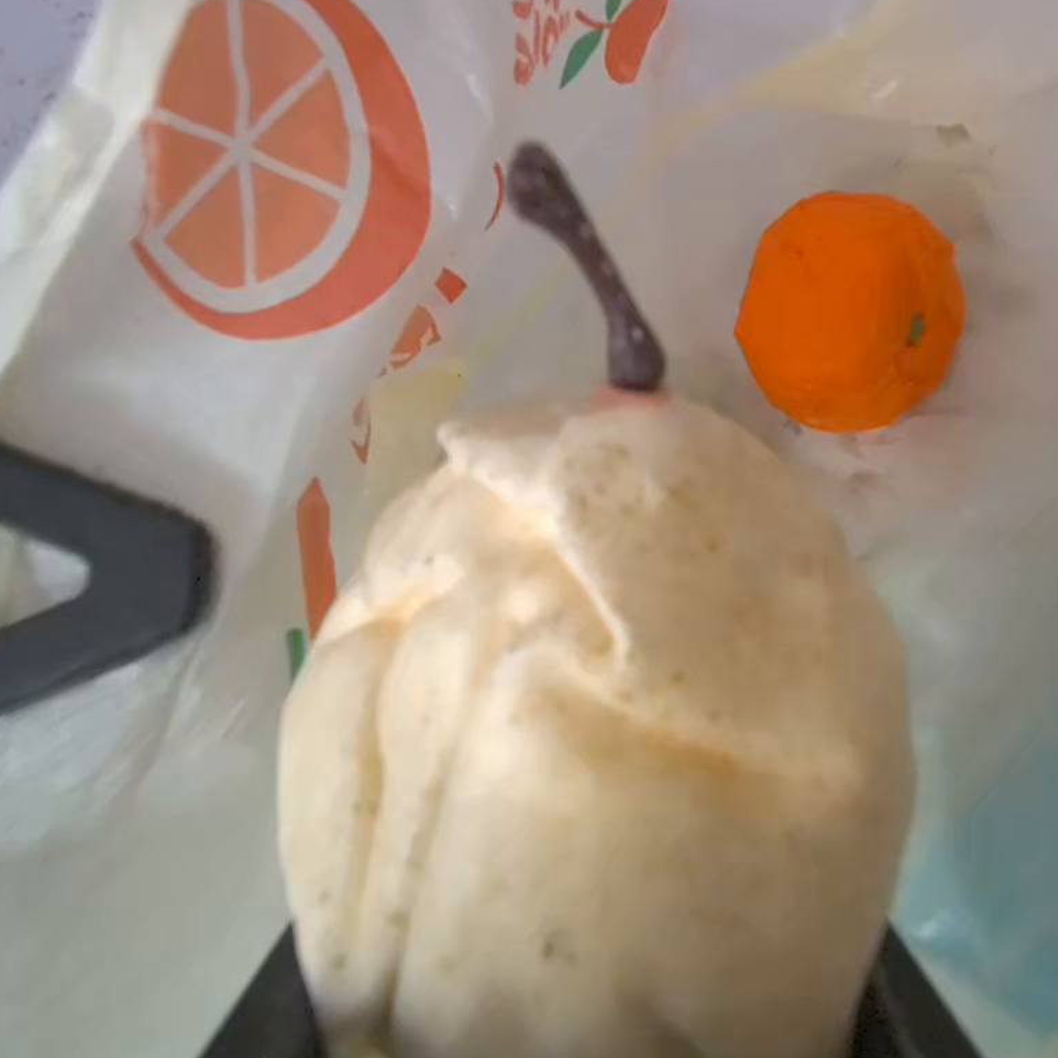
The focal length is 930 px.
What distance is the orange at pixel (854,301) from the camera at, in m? 0.267
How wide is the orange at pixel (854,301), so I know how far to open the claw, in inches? 2.6
